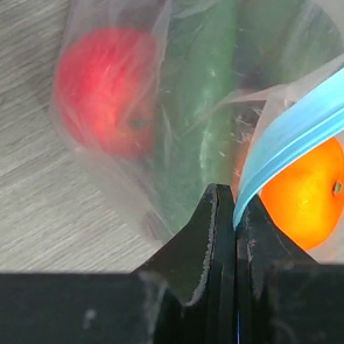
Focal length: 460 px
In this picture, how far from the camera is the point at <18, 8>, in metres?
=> Approximately 0.293 m.
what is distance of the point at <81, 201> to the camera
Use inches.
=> Approximately 13.1 in.
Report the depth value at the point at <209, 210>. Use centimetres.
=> Approximately 12.3 cm.
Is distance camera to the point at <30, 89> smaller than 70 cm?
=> Yes.
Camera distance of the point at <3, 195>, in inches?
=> Approximately 12.6 in.
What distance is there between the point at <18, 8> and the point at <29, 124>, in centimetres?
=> Approximately 7.2 cm.
